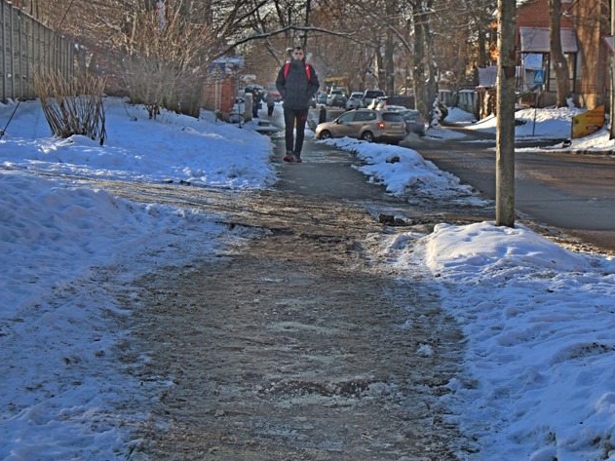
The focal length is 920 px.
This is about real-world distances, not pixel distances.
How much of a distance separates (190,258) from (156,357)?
336 cm

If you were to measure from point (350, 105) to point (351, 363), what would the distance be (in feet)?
244

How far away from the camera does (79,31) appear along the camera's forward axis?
37294mm

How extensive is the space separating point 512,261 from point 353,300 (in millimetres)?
1728

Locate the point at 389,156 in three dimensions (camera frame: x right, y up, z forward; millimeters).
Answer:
(1953, 1767, 21861)

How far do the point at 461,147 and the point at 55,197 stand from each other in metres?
27.2

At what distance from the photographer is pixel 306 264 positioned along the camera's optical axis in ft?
29.6

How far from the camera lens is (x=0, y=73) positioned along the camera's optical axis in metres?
28.1

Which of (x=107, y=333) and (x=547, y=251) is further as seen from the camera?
(x=547, y=251)

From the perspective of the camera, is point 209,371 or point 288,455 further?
point 209,371

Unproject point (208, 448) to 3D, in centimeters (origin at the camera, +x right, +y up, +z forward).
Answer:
(-46, -102, 431)

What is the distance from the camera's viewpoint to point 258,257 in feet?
30.4

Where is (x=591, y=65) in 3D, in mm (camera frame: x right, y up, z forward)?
(17706, 10284, 56827)

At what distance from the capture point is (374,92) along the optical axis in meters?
74.6

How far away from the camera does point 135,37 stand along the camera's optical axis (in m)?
27.9

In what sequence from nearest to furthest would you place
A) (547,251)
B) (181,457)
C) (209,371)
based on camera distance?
1. (181,457)
2. (209,371)
3. (547,251)

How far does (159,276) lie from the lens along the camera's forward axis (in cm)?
817

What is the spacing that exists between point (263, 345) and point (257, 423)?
4.76 feet

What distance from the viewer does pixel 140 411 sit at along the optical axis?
15.6 ft

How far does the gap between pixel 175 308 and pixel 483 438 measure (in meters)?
3.23

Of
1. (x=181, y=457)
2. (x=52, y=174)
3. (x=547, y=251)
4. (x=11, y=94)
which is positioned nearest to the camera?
(x=181, y=457)

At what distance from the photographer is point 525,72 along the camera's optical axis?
67978 mm

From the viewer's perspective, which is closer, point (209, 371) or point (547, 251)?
point (209, 371)
